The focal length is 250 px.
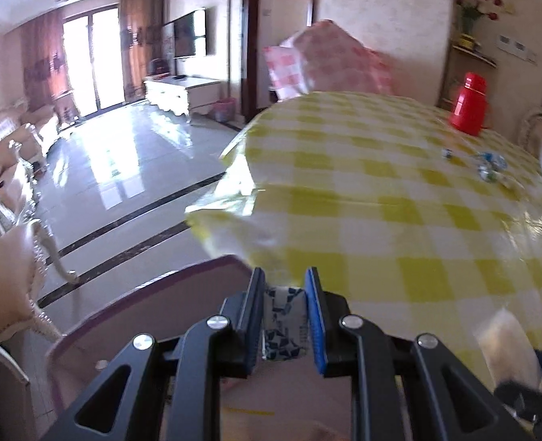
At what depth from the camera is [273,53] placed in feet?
3.60

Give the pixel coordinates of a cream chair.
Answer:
(9, 272)

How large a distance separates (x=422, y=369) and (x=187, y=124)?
322.1cm

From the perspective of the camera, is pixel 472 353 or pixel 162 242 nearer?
pixel 472 353

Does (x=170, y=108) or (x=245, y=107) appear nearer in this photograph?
(x=245, y=107)

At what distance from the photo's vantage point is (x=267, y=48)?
3.612 ft

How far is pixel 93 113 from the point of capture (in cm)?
354.3

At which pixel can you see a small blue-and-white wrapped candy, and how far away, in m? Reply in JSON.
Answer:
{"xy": [285, 322], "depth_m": 0.106}

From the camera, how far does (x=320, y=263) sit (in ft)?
0.77

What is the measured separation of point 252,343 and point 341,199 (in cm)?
26.4

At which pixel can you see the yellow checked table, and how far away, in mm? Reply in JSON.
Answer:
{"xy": [408, 211], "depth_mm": 297}

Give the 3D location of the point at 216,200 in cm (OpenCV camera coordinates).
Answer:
(-8.3, -2.9, 36.7)

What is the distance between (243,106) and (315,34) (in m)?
1.73

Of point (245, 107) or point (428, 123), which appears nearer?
point (428, 123)

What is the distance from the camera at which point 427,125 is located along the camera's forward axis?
64.2 cm

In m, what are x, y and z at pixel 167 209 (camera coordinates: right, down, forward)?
(-0.699, -0.069, 1.574)

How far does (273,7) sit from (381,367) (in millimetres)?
3286

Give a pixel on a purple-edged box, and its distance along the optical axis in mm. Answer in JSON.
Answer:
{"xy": [135, 300], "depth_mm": 214}

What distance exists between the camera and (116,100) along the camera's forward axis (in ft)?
12.24

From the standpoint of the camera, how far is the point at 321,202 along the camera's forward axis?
0.31m

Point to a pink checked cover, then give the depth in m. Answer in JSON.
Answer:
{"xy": [327, 58], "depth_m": 1.117}

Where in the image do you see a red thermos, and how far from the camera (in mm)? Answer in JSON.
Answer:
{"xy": [469, 104], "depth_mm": 606}

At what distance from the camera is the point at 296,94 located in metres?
1.20
